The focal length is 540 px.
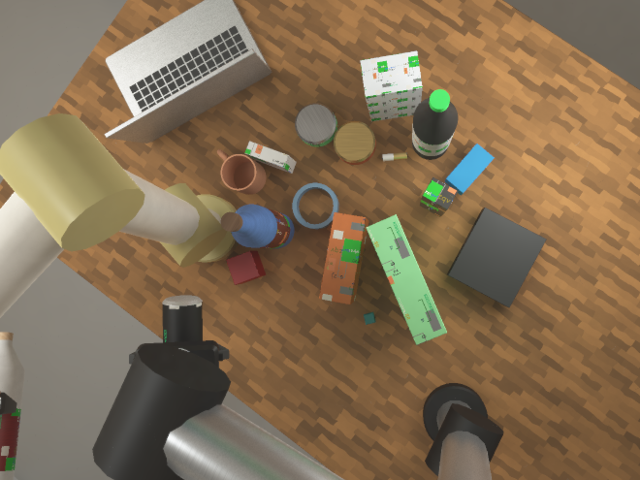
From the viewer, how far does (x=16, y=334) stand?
2.077 m

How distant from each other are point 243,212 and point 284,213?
0.756ft

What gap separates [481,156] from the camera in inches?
41.00

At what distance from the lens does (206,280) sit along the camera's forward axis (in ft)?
3.821

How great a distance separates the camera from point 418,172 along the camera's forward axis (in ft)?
3.611

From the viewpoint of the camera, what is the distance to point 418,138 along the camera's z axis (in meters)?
0.954

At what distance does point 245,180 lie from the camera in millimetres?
1153

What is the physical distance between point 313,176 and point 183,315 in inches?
19.06

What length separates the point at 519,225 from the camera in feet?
3.370

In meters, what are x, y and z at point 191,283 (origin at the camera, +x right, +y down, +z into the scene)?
(-0.271, 0.092, 1.170)

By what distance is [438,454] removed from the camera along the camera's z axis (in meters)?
0.870

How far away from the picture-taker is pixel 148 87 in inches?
46.62

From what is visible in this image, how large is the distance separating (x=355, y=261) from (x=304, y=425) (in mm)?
371

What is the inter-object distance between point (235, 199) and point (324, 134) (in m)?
0.235

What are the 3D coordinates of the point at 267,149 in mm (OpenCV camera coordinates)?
(-103, -177, 1070)

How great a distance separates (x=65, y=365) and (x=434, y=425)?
5.004 ft

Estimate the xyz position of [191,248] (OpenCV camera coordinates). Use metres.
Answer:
(-0.226, 0.015, 0.974)

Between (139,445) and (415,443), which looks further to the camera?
(415,443)

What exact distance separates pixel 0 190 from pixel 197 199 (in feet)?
1.722
